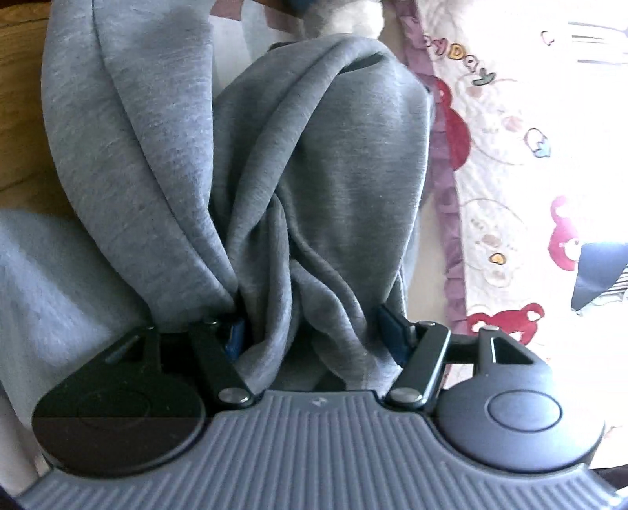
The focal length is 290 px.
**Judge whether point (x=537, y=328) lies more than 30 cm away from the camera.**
Yes

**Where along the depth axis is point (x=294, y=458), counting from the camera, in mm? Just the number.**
43

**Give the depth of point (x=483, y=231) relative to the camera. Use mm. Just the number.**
568

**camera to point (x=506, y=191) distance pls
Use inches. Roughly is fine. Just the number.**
21

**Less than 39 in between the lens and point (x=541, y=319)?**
Yes

